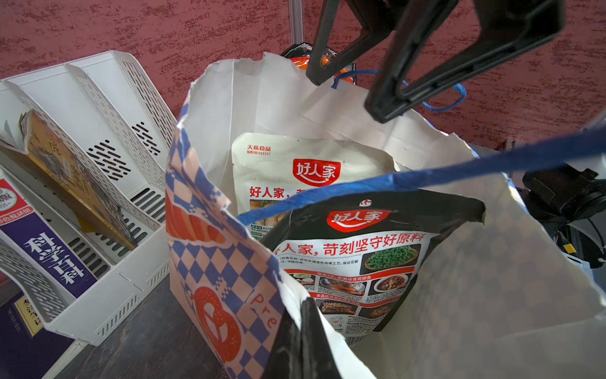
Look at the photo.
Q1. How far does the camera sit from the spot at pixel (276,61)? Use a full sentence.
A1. The spot at pixel (276,61) sits 203 mm from the camera.

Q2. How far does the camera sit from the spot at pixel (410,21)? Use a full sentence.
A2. The spot at pixel (410,21) sits 90 mm from the camera.

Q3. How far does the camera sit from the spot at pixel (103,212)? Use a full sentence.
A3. The spot at pixel (103,212) sits 367 mm from the camera.

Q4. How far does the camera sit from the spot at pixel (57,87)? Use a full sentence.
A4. The spot at pixel (57,87) sits 372 mm from the camera.

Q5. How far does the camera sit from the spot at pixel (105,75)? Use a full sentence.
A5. The spot at pixel (105,75) sits 420 mm from the camera.

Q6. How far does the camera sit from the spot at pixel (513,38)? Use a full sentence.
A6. The spot at pixel (513,38) sits 91 mm from the camera.

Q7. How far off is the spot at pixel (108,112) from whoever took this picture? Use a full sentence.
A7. The photo places the spot at pixel (108,112) at a depth of 404 mm.

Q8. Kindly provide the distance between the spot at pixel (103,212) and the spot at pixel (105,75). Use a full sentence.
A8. The distance of the spot at pixel (103,212) from the spot at pixel (105,75) is about 256 mm.

